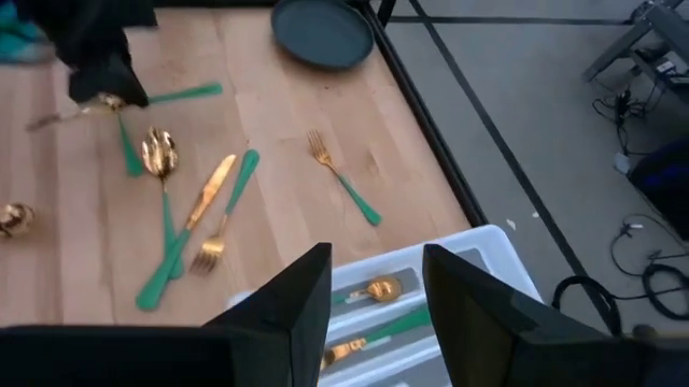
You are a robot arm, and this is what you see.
1. Robot: what's my move to the green handle seen at (149, 296) in my own frame, on all axes? A rough figure will do.
Left: 9 inches, down: 7 inches and forward: 9 inches
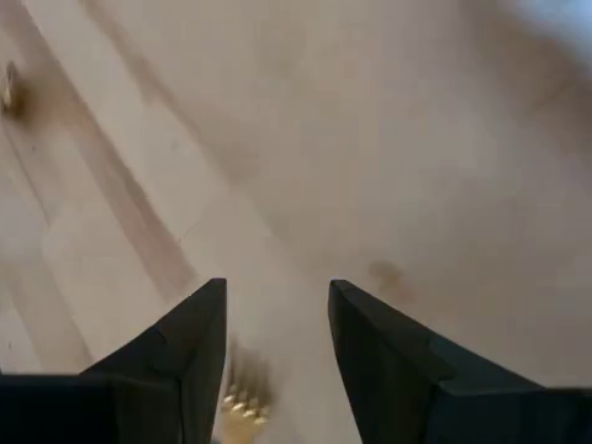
2. Robot: what's my move to the gold fork in my own frame, on all axes? A rough figure will do.
Left: 0 inches, down: 3 inches and forward: 2 inches
